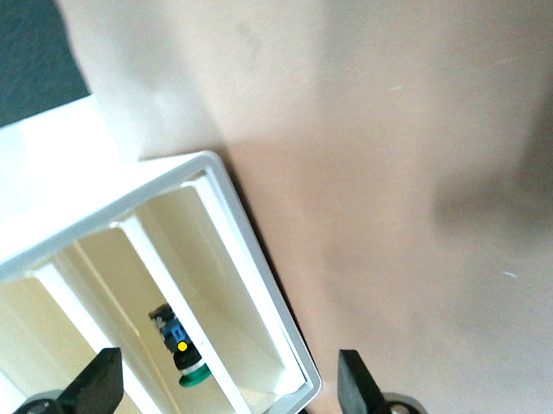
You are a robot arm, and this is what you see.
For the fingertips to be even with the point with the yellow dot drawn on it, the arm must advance 0.174m.
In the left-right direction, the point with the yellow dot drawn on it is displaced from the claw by 0.056m to the left.
